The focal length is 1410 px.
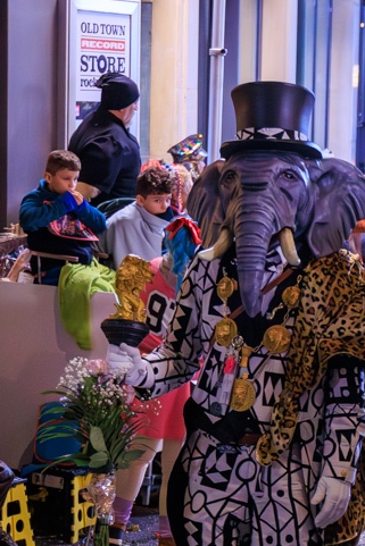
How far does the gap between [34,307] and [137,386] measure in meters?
3.07

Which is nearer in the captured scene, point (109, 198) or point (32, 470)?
point (32, 470)

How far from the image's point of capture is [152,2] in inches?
606

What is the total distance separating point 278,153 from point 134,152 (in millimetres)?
5105

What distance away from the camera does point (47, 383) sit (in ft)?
25.6

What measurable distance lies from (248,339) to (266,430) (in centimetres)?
31

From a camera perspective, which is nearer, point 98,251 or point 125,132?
point 98,251

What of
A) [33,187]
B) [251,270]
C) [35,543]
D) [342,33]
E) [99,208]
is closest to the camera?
[251,270]

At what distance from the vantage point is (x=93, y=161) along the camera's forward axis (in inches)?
375

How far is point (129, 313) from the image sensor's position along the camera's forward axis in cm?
496

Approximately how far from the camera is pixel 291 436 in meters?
4.59

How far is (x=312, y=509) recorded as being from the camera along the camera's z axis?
182 inches

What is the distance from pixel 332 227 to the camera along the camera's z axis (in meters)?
4.64

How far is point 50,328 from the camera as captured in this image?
25.6 ft

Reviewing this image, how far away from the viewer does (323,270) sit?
4.64 m

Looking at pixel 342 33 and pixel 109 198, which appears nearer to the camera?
pixel 109 198

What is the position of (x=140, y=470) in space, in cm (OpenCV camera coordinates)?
(-22, 104, 735)

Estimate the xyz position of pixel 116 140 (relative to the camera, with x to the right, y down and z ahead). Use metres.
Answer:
(-0.44, -0.89, 9.57)

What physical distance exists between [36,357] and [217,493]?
3363 millimetres

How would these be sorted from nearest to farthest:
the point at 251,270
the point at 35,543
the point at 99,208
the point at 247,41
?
1. the point at 251,270
2. the point at 35,543
3. the point at 99,208
4. the point at 247,41

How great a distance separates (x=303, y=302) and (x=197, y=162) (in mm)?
5921

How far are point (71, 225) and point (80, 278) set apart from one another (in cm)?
43

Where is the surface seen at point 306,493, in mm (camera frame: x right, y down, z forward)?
(410, 729, 4616)
